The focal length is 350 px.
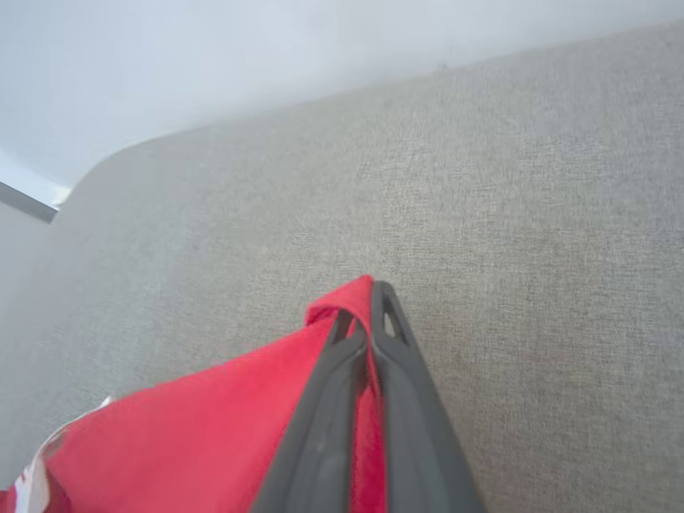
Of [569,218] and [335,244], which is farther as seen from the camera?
[335,244]

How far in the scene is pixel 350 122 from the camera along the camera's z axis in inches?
11.81

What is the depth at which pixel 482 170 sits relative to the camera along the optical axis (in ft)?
0.681

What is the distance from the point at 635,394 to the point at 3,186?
1.362 meters

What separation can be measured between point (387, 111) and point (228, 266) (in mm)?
175

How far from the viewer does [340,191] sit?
0.839 feet

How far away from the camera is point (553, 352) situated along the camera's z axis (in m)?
0.140

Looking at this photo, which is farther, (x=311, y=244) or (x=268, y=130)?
(x=268, y=130)

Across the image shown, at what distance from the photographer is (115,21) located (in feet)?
1.677

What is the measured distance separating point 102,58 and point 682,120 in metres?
0.718

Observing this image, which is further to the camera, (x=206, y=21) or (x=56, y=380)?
(x=206, y=21)

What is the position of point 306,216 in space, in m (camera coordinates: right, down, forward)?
(-0.024, -0.028, 0.257)

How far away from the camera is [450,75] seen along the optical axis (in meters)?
0.280

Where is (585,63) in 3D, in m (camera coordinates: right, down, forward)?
(0.163, -0.131, 0.220)

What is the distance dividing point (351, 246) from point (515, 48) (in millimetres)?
336

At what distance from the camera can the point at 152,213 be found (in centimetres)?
37.0

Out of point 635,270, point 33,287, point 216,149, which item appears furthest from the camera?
point 33,287

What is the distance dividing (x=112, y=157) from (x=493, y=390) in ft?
2.124

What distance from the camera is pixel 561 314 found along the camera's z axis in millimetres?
146

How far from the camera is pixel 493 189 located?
0.197 metres

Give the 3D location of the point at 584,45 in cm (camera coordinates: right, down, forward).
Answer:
(17.0, -14.9, 23.1)

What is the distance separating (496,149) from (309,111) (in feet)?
0.645

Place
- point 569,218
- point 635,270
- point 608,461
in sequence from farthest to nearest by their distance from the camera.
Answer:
point 569,218 → point 635,270 → point 608,461
